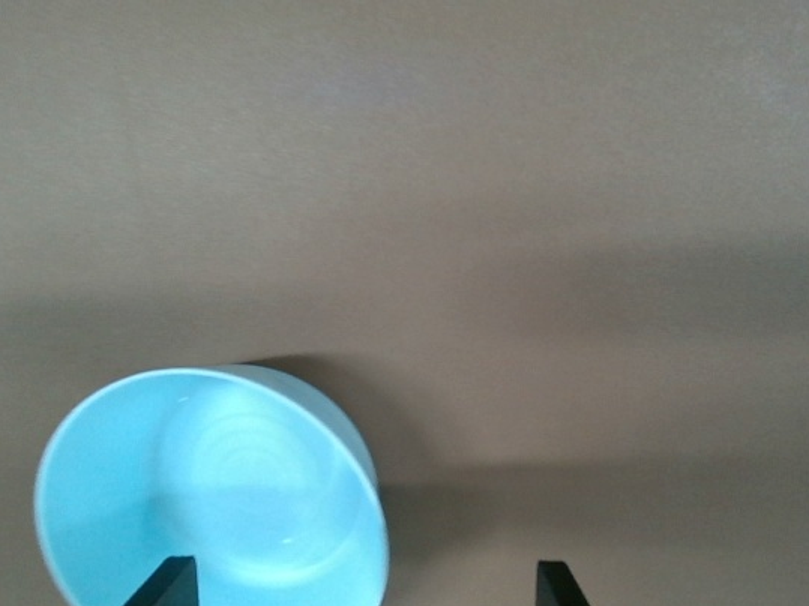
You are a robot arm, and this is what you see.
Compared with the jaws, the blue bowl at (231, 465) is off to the left.
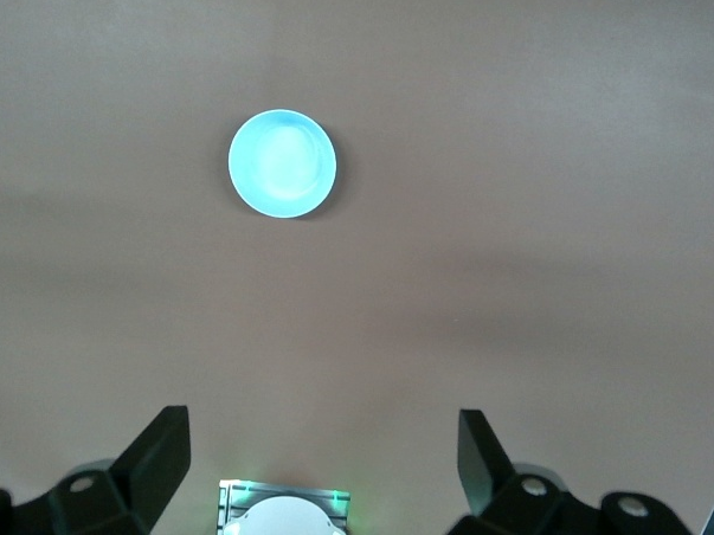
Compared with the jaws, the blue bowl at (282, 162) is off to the left.
